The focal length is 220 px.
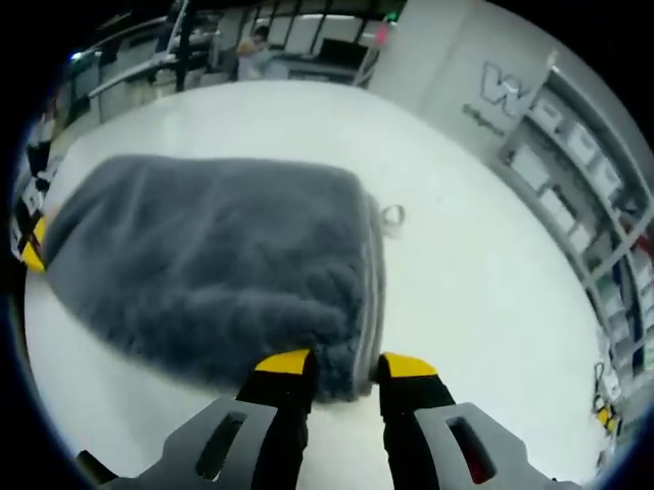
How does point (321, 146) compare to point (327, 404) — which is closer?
point (327, 404)

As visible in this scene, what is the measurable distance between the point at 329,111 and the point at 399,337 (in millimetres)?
487

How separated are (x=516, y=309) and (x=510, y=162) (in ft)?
6.348

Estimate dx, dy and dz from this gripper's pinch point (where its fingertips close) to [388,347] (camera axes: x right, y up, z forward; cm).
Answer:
(2.4, -1.3, 1.6)

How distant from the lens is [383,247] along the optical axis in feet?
0.667

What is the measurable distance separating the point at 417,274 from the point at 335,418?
144 millimetres

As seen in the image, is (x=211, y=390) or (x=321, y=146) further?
(x=321, y=146)

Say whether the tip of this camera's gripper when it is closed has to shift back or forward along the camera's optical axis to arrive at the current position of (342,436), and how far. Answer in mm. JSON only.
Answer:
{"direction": "back", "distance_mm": 30}

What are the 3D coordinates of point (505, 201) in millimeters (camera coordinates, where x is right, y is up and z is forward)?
(467, 146, 469)

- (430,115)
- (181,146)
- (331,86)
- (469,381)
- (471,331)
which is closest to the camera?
(469,381)

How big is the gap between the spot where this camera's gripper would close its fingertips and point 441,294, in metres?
0.107

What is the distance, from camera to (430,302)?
18.0 cm

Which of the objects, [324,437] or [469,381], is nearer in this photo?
[324,437]

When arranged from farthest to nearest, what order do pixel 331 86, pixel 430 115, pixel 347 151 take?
pixel 430 115, pixel 331 86, pixel 347 151

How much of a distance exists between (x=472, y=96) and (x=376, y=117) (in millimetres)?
1963

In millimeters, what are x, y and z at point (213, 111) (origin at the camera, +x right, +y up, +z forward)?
(-251, 280, 306)

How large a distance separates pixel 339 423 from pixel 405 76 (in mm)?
2713

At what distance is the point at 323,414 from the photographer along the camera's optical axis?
0.105 metres

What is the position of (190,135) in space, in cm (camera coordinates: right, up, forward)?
(-23.0, 18.2, 23.8)

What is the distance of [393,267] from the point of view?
19.1 cm

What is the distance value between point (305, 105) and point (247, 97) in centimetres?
14.8

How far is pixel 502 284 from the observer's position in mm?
233

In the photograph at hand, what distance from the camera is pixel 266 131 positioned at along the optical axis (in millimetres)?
288

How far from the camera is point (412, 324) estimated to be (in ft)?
0.529

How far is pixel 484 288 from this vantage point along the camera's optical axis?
21.5 cm

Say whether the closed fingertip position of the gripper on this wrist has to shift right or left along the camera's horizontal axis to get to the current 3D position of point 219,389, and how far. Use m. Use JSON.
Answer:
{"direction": "left", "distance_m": 0.084}

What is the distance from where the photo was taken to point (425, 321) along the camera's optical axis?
6.56 inches
